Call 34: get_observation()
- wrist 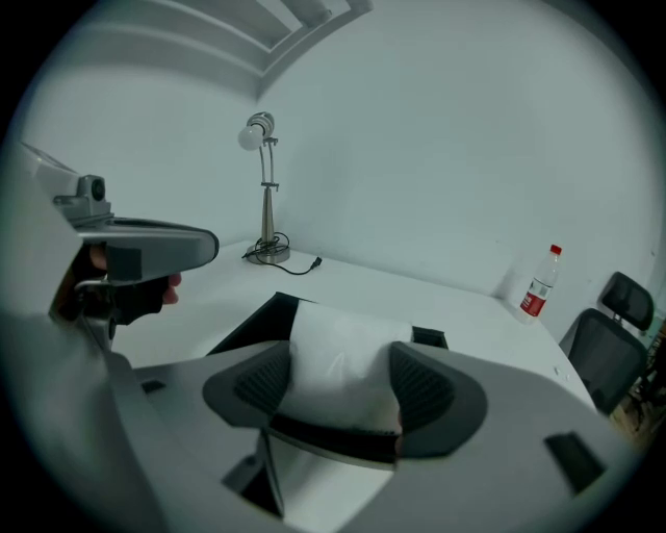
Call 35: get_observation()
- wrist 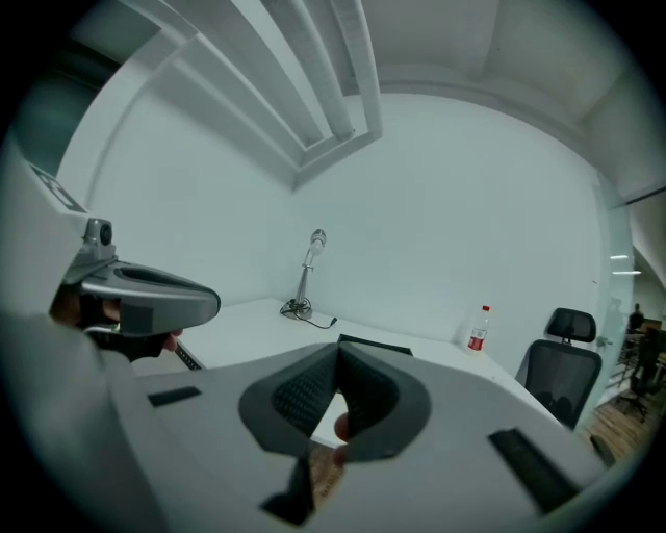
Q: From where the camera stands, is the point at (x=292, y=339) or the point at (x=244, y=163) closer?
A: The point at (x=292, y=339)
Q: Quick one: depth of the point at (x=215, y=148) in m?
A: 0.464 metres
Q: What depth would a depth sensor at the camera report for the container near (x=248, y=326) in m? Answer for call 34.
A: 0.139 metres
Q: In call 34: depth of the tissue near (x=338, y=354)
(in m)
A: 0.088 metres
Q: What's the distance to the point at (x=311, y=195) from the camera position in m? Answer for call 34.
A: 0.544 metres
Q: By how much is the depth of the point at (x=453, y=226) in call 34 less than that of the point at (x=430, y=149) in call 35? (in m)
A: 0.319 metres
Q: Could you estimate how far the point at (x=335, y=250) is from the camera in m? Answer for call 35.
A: 0.851 metres
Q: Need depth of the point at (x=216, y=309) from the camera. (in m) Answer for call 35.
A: 0.109 metres
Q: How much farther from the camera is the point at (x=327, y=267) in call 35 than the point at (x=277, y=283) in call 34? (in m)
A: 0.474 metres
